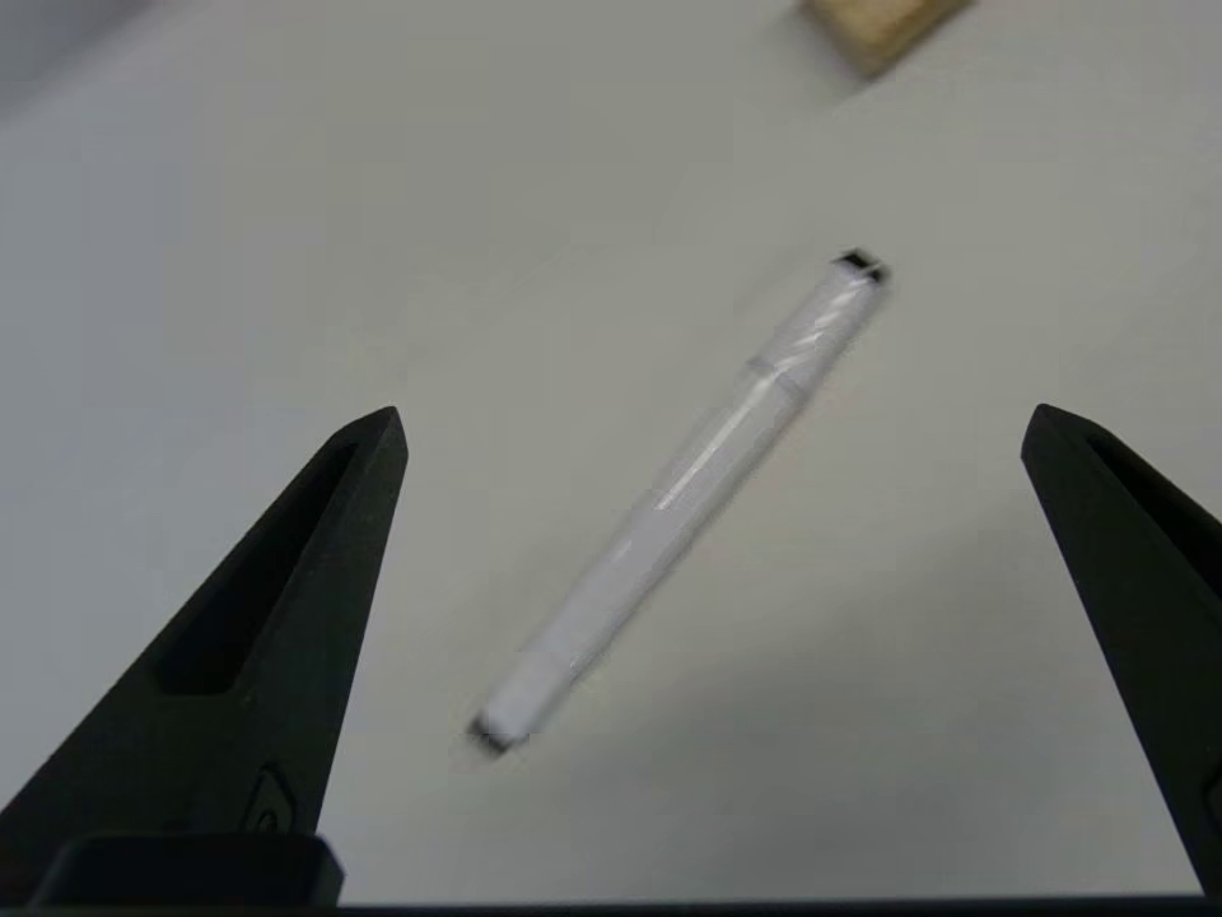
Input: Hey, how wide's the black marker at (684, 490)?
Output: About 1.8 centimetres across.
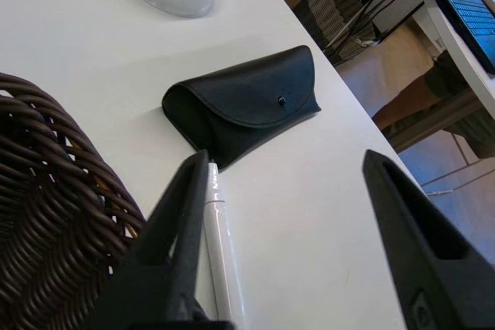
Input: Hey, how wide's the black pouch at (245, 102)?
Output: About 7.3 centimetres across.
